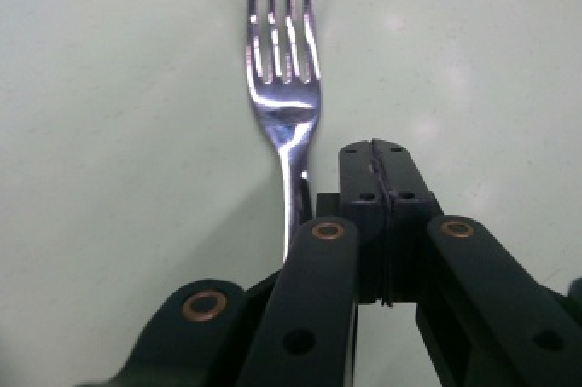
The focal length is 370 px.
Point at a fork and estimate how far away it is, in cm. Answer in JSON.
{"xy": [282, 63], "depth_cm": 12.9}
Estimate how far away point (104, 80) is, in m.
0.116
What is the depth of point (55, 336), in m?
0.104
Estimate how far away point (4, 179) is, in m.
0.106
